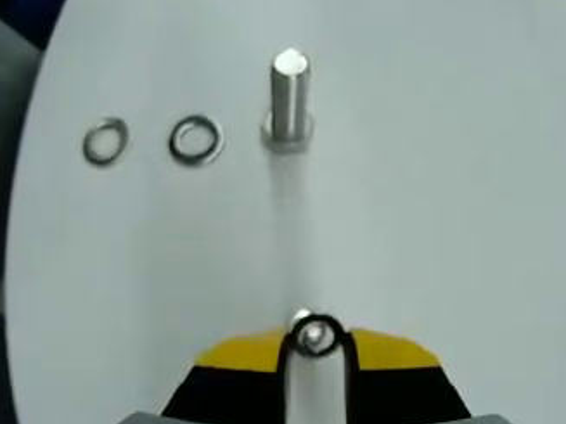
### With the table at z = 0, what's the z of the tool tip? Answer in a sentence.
The tips are 5.9 cm up.

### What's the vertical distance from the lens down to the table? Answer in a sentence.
It's 19.8 cm up.

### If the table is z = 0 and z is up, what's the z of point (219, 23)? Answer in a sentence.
Its height is 0.0 cm.

